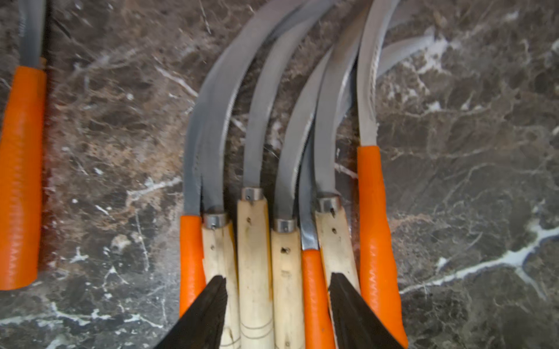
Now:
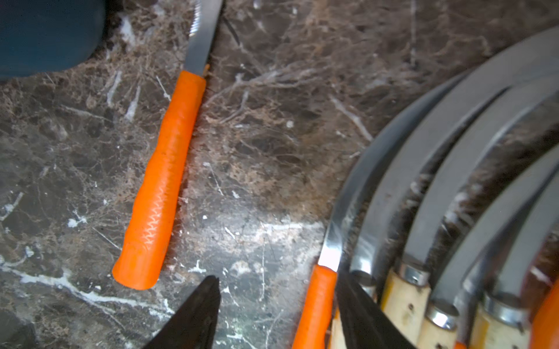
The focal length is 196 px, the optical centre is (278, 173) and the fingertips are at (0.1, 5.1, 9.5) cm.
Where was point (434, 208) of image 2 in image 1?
[254, 137]
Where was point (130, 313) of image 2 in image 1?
[17, 333]
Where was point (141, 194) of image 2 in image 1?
out of view
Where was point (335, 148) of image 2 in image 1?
[172, 108]
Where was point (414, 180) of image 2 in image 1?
[236, 118]
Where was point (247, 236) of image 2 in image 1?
[118, 208]
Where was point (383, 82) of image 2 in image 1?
[193, 49]
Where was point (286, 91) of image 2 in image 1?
[120, 70]
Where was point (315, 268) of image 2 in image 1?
[181, 218]
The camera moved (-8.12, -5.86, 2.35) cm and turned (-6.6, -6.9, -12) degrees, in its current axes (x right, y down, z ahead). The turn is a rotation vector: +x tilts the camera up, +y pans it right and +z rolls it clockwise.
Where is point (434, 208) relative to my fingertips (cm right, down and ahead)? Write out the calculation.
Match in image 1: (254, 137)
Lens distortion: small
Without the rotation = (254, 137) rotated by (6.6, 6.9, 12) degrees = (288, 112)
Parallax in x = 288 − 434 = -146 px
Pixels from centre = 288 − 278 = 10 px
Depth = (focal length × move right − pixels from centre × move ahead) ÷ parallax = (196 × (-8.12) − 10 × 2.35) ÷ (-146) = (-1591.52 − 23.5) ÷ (-146) = -1615.02 ÷ (-146) = 11.1 cm
Right of the camera ≈ 8.9 cm
Down from the camera ≈ 1.8 cm
From the fingertips = (right, down, depth) − fingertips = (8.9, 1.8, 11.1) − (0.1, 5.1, 9.5) = (8.8, -3.3, 1.6) cm
Between the fingers? no
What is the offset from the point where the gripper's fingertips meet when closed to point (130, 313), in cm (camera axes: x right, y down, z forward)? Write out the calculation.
Match in image 1: (17, 333)
Lens distortion: small
Without the rotation = (17, 333) rotated by (6.6, 6.9, 12) degrees = (67, 238)
Parallax in y = 238 − 313 = -75 px
Pixels from centre = 238 − 173 = 65 px
Depth = (focal length × move down − pixels from centre × move ahead) ÷ parallax = (196 × (-5.86) − 65 × 2.35) ÷ (-75) = (-1148.56 − 152.75) ÷ (-75) = -1301.31 ÷ (-75) = 17.4 cm
Right of the camera ≈ -13.2 cm
Down from the camera ≈ 11.7 cm
From the fingertips = (right, down, depth) − fingertips = (-13.2, 11.7, 17.4) − (0.1, 5.1, 9.5) = (-13.3, 6.6, 7.9) cm
Between the fingers? no
